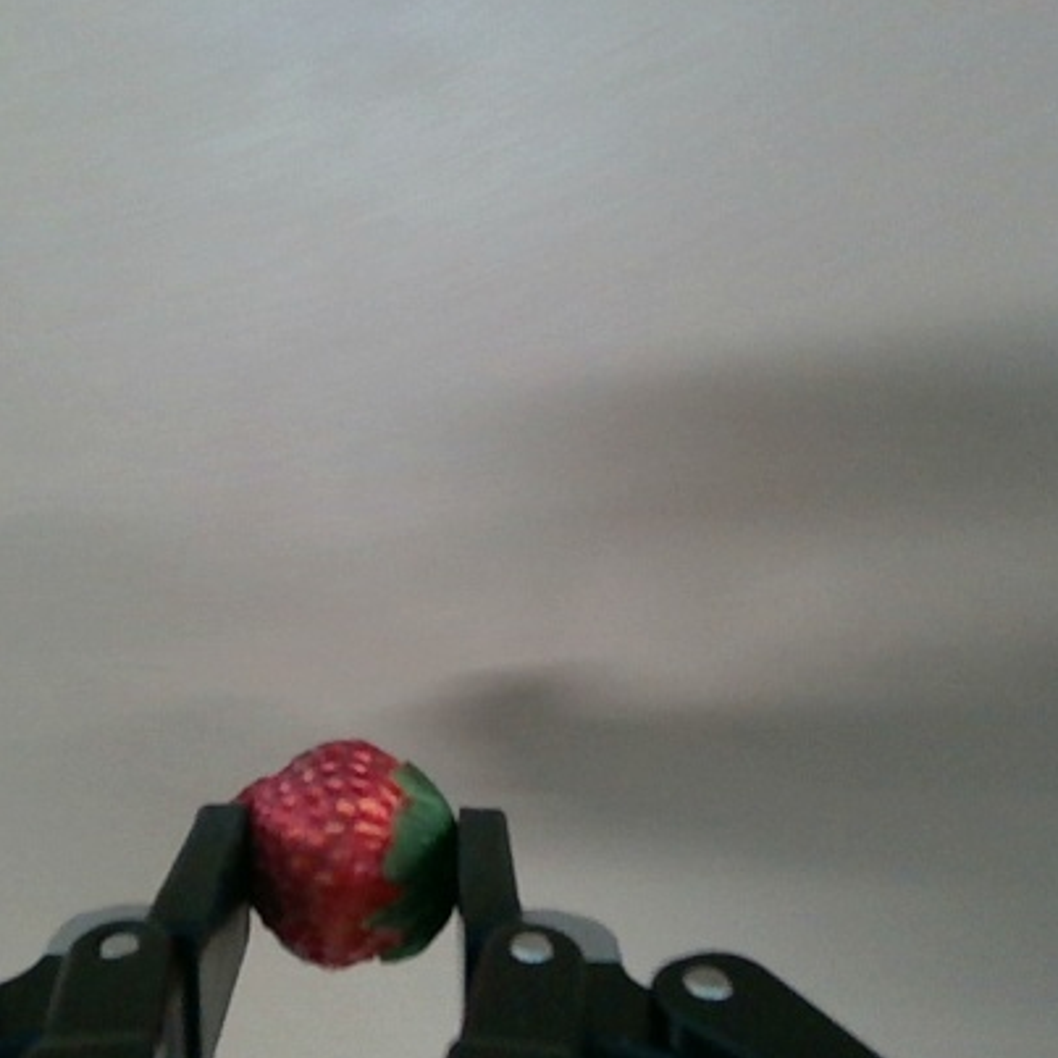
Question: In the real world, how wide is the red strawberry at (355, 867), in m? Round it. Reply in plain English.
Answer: The red strawberry at (355, 867) measures 0.03 m across.

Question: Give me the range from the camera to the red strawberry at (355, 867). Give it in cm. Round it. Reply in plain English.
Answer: The camera is separated from the red strawberry at (355, 867) by 14 cm.

